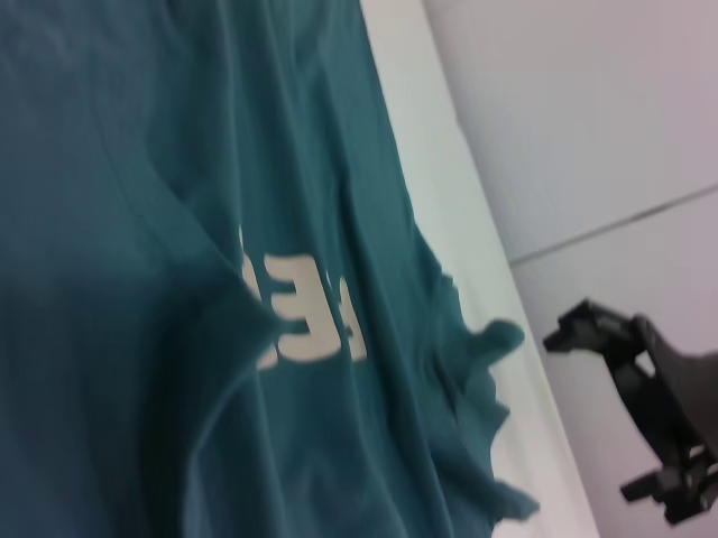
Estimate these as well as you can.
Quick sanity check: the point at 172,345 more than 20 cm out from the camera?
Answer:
Yes
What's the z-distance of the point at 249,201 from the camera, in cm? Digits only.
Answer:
33.3
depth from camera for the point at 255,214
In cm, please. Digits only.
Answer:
33.3
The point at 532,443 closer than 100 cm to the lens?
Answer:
Yes
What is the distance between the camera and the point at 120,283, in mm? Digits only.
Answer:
231
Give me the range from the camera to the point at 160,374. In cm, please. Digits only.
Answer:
23.1
